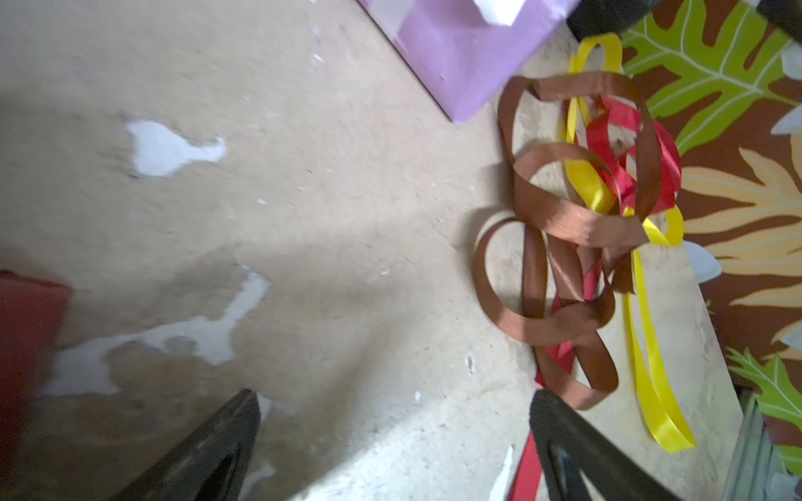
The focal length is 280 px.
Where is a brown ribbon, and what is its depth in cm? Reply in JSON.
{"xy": [589, 237], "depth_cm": 17.7}
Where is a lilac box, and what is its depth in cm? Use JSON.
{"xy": [463, 56], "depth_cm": 15.4}
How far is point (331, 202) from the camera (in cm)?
13.7
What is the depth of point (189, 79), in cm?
11.6
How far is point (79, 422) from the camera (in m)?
0.083
